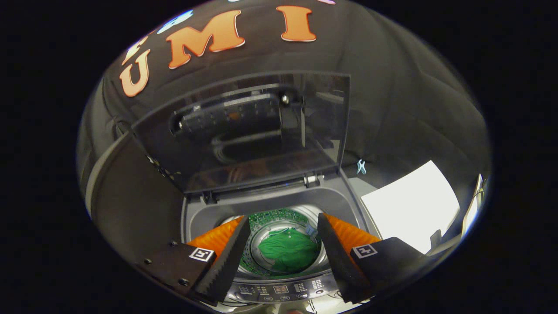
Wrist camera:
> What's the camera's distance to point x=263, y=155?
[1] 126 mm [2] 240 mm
2
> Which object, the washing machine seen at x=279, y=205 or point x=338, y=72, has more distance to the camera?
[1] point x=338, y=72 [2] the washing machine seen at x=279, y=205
1
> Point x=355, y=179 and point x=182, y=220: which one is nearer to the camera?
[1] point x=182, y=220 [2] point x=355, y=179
1
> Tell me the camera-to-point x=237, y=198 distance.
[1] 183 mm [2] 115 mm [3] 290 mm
3
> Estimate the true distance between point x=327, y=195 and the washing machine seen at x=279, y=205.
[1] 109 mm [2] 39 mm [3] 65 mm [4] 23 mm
1
